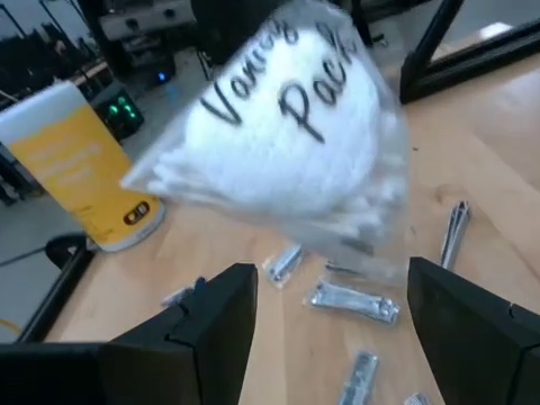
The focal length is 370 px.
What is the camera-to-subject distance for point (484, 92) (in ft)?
1.461

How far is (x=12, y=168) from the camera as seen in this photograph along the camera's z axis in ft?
14.189

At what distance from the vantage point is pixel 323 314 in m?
0.290

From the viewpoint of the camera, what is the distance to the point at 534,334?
0.192ft

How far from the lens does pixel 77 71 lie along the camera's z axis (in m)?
4.681

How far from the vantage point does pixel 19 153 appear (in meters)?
0.446

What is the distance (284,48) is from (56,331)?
1.505 ft

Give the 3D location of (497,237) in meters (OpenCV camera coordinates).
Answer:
(0.179, 0.028, 0.272)

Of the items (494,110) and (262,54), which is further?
(494,110)

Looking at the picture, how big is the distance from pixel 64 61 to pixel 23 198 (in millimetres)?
1756

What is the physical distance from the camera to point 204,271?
1.326 ft

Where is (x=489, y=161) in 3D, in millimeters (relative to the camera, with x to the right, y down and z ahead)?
(217, -41, 343)

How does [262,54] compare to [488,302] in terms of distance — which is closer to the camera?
[488,302]

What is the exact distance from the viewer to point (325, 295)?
29.8 centimetres

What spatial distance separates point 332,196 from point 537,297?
0.690 ft

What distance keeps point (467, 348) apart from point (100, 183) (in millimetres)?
483

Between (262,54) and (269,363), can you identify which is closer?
(262,54)

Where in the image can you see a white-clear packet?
(284, 146)
